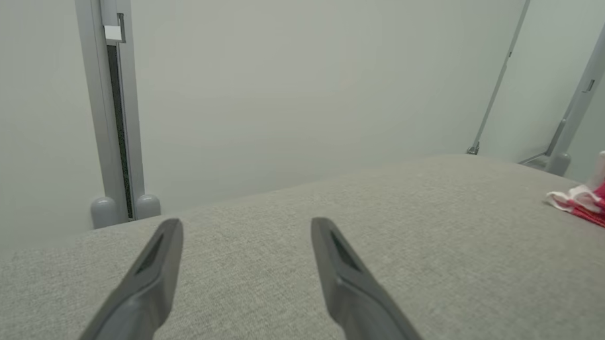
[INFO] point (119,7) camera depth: 401 mm
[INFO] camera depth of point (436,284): 198 mm
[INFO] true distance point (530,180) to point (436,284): 323 mm
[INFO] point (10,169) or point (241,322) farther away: Point (10,169)
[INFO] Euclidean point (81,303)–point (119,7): 393 mm
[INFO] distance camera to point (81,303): 148 mm
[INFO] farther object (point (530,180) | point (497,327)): Point (530,180)
